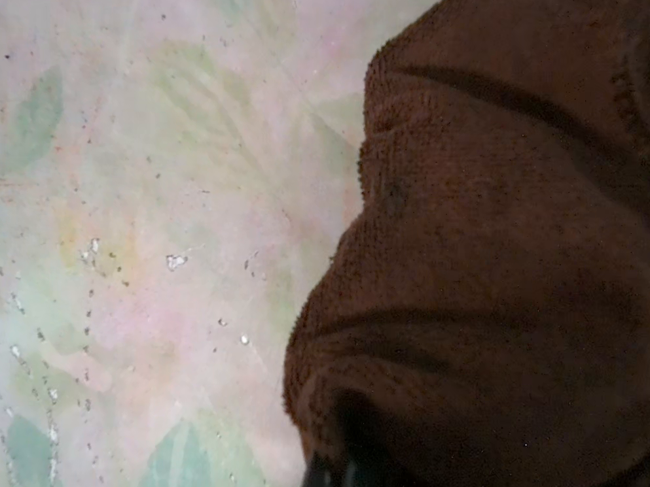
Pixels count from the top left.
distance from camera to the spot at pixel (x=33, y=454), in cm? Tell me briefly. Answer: I'd estimate 16.2 cm.
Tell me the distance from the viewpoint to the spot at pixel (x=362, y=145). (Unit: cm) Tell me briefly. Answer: I'd estimate 11.8 cm.
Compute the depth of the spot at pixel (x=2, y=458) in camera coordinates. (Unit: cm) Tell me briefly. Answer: That's 16.6 cm.
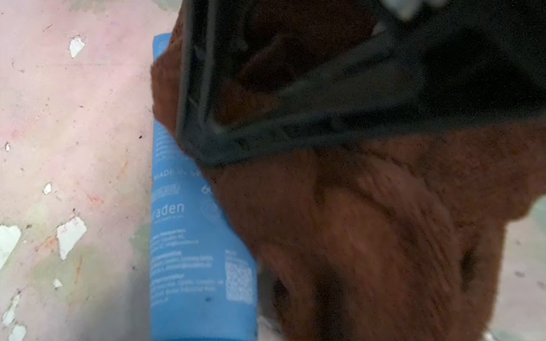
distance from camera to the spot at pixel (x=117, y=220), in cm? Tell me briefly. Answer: I'd estimate 12.3 cm.
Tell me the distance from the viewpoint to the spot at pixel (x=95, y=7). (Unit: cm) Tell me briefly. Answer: I'd estimate 15.8 cm.
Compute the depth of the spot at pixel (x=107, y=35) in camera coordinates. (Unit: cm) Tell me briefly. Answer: That's 15.2 cm.
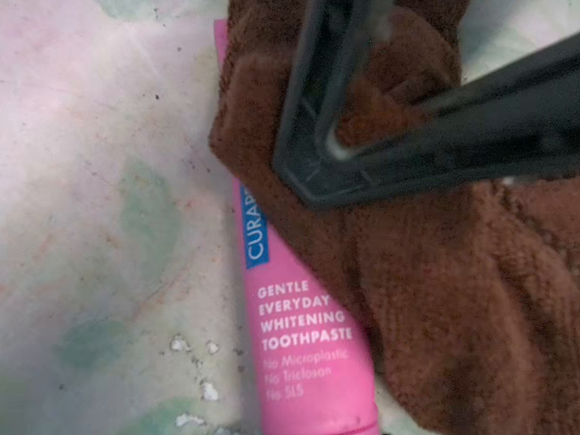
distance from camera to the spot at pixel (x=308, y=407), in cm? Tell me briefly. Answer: I'd estimate 7.5 cm.
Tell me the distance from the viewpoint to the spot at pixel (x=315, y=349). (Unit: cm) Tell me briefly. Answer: I'd estimate 7.8 cm.
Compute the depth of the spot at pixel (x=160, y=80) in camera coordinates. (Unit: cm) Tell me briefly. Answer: That's 12.6 cm.
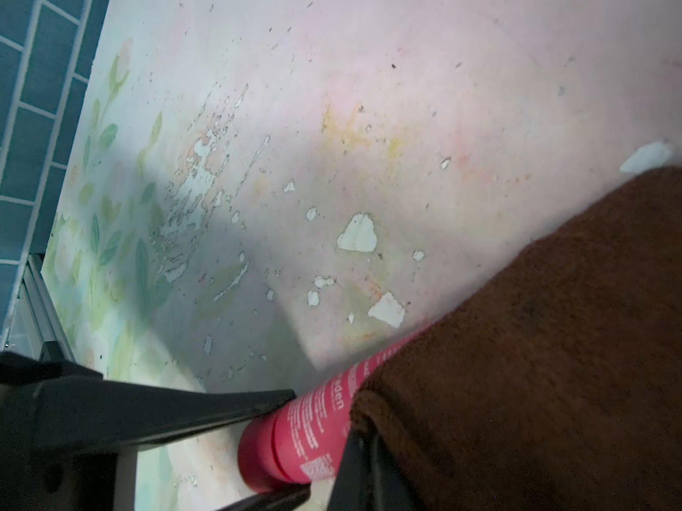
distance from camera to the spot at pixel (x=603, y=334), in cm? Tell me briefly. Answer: I'd estimate 7.1 cm.
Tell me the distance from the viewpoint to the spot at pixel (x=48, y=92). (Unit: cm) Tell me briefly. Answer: I'd estimate 43.7 cm.
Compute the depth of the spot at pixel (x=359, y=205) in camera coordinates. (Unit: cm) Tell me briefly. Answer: That's 13.5 cm.
